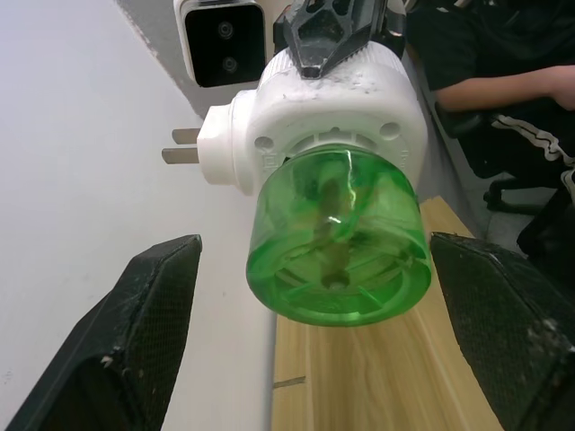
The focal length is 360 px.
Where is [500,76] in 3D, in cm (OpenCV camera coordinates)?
(52.0, -33.7, 85.0)

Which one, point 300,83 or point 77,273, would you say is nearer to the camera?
point 300,83

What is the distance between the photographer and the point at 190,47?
174mm

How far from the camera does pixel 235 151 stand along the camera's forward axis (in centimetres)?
10.8

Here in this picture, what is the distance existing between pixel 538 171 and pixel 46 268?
1.004 m

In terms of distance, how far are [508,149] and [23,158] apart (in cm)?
96.4

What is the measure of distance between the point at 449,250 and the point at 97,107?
16.78 inches

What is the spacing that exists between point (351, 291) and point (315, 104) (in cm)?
5.1

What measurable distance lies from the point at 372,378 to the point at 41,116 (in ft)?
1.340

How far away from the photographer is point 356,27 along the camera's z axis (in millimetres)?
102

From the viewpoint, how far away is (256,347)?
42.6 centimetres

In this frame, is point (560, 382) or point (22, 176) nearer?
point (560, 382)

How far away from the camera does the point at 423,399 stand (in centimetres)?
31.9

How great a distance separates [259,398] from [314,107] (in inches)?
14.44

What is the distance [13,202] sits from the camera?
10.02 inches

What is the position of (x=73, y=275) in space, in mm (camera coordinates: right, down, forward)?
(-162, 45, 265)

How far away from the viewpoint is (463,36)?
83.9 cm

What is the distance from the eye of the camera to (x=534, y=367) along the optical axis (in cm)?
6.1

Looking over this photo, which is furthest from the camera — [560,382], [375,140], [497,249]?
[375,140]

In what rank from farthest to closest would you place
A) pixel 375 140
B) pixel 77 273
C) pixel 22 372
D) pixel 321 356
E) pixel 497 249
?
pixel 321 356
pixel 77 273
pixel 22 372
pixel 375 140
pixel 497 249

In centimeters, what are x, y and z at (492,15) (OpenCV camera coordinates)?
(49.4, -47.9, 83.7)

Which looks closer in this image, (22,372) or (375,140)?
(375,140)

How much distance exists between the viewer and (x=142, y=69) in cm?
54.9
